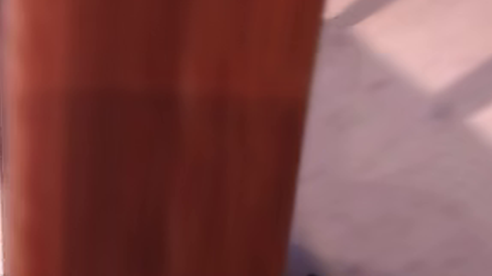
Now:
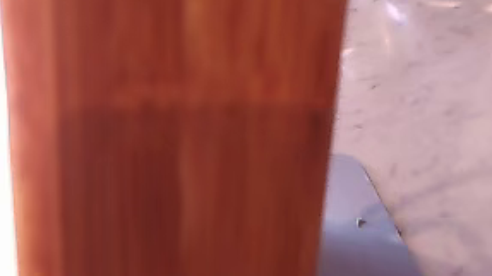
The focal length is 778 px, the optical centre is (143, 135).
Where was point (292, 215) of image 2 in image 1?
moved
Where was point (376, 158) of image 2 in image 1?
hidden
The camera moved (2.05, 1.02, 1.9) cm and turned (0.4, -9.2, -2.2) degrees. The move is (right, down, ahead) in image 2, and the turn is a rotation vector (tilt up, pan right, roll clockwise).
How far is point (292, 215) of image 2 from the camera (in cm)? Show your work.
In image 1: it moved, so can't triangulate
Depth by eye ≈ 8.2 cm
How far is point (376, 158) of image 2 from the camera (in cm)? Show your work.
In image 1: hidden, so can't triangulate
Depth by eye ≈ 36.1 cm
